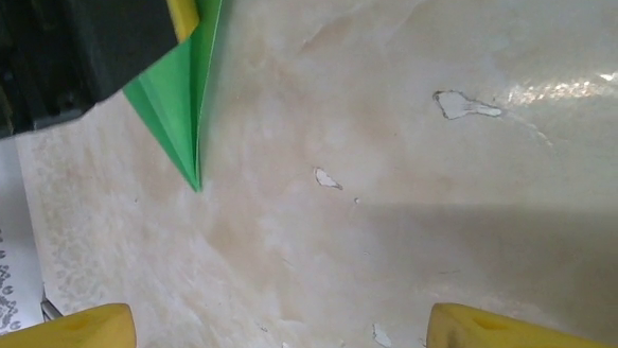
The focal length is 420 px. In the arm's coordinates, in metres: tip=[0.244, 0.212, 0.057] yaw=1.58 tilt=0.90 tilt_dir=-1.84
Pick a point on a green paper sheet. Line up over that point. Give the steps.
Green paper sheet: pixel (166, 93)
Spot straight below the gripper: (406, 261)
Error right in the image ~ -0.110 m
Error up in the image ~ 0.045 m
Image right, in the arm's axes = (cos(yaw), sin(yaw)) = (cos(1.58), sin(1.58)) = (-0.009, 1.000)
Image up, in the arm's axes = (-sin(yaw), cos(yaw)) = (-1.000, -0.009)
Move = error right * image right + error up * image up = -0.110 * (-0.009, 1.000) + 0.045 * (-1.000, -0.009) = (-0.044, -0.110) m
Target = tip + move = (0.244, 0.212) + (-0.044, -0.110) = (0.200, 0.102) m
Length of the move = sqrt((-0.044)**2 + (-0.110)**2) = 0.118 m
Lined up before moving (within 0.02 m)? 0.118 >= 0.02, so no
